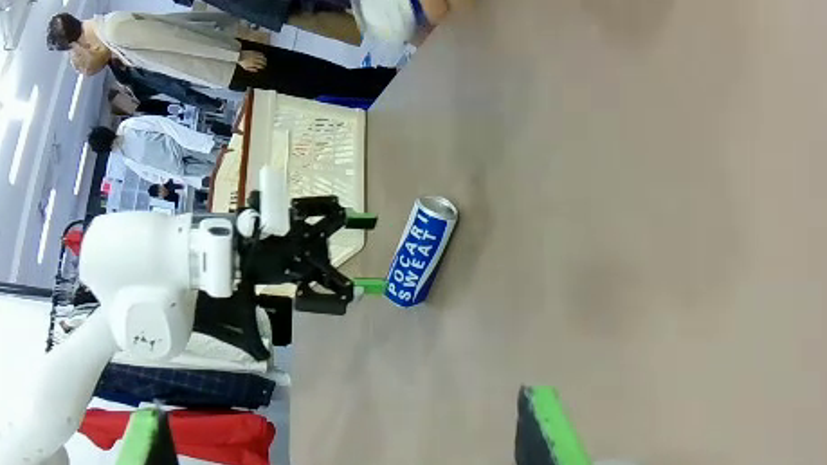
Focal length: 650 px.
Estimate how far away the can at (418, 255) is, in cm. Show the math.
Real size ~ 13.8 cm
Edges: (400, 303), (441, 197)
Size in the image = sqrt((441 - 400)**2 + (303 - 197)**2) = 114 px
Depth = focal length * real size / size in the image = 650 * 13.8 / 114 = 78.7 cm
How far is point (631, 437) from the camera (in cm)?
43.7
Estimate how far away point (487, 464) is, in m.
0.61
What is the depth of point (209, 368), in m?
2.17
